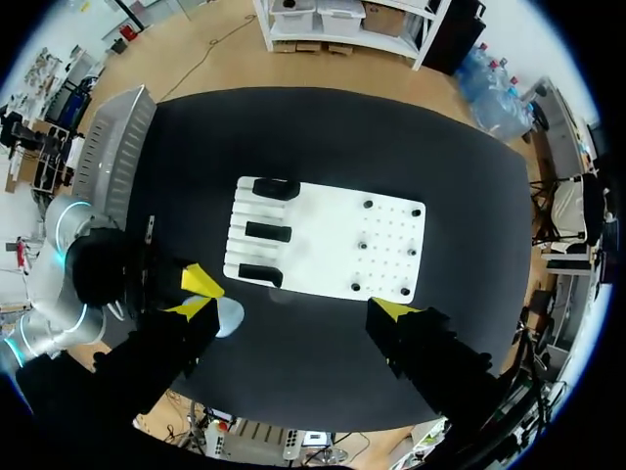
point (231, 113) depth from viewpoint (centimetres): 32.2
the case at (227, 315) depth from viewpoint (centimetres): 15.0
farther from lens, the board at (333, 245) or point (371, 59): point (371, 59)
nearest to cam (point (245, 163)|point (322, 51)): point (245, 163)
point (436, 298) depth (from camera) (centimetres): 27.4
range to point (253, 73) (centimetres): 115.8
distance the case at (227, 315) to point (253, 73) (centimetres): 158.0
